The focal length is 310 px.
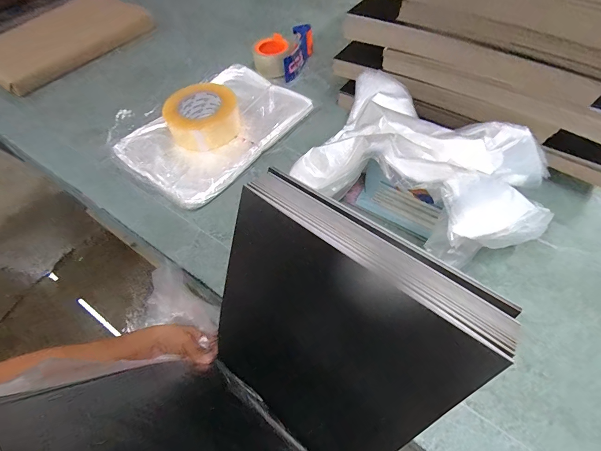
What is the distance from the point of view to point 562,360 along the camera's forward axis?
14.52 inches

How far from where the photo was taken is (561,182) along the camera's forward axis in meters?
0.511

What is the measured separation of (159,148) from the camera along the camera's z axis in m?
0.572

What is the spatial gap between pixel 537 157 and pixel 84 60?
3.945 feet

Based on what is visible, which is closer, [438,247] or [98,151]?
[438,247]

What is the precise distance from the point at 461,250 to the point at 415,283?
0.647ft

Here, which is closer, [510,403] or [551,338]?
[510,403]

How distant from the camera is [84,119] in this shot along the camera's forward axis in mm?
682

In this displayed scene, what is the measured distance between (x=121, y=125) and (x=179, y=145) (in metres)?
0.174

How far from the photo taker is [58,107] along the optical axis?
2.685ft

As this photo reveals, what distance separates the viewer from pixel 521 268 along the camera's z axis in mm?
433

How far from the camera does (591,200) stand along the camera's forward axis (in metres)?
0.496

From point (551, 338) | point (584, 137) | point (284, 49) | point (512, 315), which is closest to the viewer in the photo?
point (512, 315)

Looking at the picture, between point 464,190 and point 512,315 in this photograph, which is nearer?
point 512,315

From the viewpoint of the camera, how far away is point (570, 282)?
1.384ft

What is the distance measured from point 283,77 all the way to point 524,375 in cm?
71.6

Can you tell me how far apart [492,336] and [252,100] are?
1.963 ft

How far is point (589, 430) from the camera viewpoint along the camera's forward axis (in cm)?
32.8

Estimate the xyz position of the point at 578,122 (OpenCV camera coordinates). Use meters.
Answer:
(0.400, -0.149, 0.441)

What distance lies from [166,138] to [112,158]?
0.107 metres

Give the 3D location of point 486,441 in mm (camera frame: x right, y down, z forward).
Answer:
(199, 231, 328)

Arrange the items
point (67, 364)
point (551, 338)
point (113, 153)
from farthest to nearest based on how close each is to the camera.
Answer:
point (113, 153), point (551, 338), point (67, 364)

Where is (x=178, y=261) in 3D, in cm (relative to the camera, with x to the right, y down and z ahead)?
(-18.8, 5.6, 47.1)
